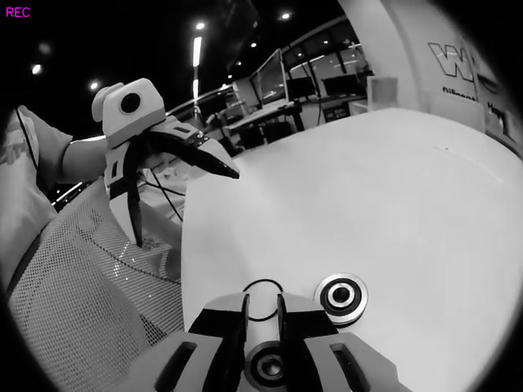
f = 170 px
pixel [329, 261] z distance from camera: 15 centimeters
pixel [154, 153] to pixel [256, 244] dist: 18 centimeters
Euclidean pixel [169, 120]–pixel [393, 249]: 28 centimeters
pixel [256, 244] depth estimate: 21 centimeters
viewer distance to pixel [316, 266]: 15 centimeters
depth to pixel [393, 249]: 13 centimeters
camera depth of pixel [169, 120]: 16 centimeters
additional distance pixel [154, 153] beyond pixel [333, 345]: 13 centimeters
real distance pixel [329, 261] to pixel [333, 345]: 11 centimeters
